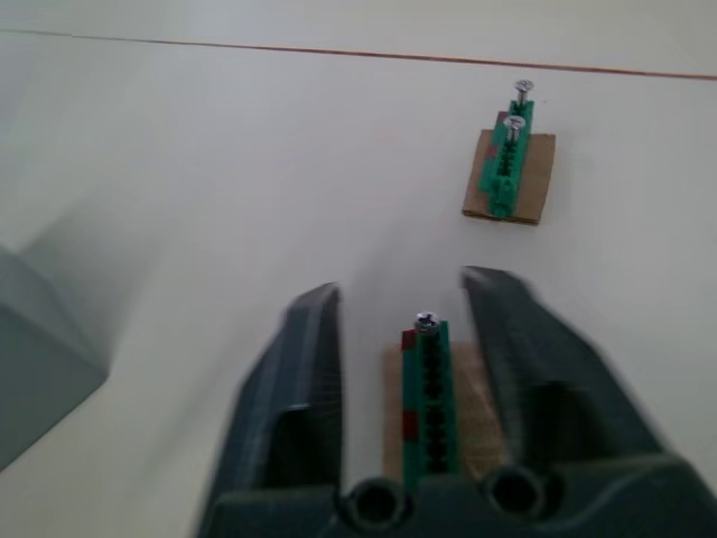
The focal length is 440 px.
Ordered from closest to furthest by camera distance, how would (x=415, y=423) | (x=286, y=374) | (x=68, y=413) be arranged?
(x=286, y=374) < (x=415, y=423) < (x=68, y=413)

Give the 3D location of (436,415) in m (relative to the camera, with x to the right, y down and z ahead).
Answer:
(0.018, 0.034, 0.100)

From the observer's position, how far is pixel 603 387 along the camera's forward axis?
6.6 cm

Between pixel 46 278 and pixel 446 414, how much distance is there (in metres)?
0.175

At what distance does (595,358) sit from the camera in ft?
0.227

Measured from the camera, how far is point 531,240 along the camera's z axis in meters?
0.151

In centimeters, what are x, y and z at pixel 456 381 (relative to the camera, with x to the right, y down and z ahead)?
(2.7, 3.2, 12.2)

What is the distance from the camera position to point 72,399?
0.146 meters

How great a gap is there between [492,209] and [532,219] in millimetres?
14

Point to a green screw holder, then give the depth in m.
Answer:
[426,392], 0.106 m

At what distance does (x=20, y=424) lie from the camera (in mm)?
137

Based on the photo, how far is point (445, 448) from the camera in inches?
3.79

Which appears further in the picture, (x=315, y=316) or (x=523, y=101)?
(x=523, y=101)

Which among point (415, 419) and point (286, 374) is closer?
point (286, 374)

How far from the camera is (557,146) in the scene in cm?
18.0

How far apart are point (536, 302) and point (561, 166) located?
0.114 meters

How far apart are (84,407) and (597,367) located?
15.5cm

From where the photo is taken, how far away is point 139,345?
0.154 m
